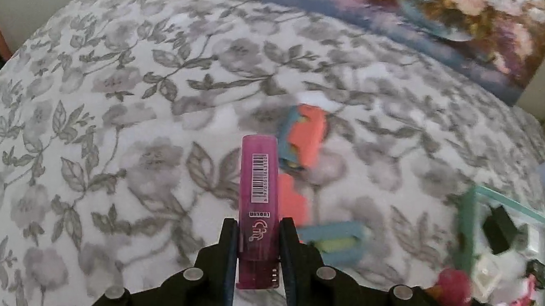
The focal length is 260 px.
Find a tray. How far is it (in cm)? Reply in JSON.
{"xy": [465, 258], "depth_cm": 19.0}
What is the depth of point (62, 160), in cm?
23.2
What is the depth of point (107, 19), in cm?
36.5
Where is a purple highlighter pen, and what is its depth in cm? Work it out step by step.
Pixel: (259, 164)
Edges: (239, 212), (278, 212)
Size in pixels = 278 - 239 = 39 px
Physical size ≈ 1.9 cm
Depth = focal length * physical size / size in pixels = 260 * 1.9 / 39 = 12.7 cm
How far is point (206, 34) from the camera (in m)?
0.339
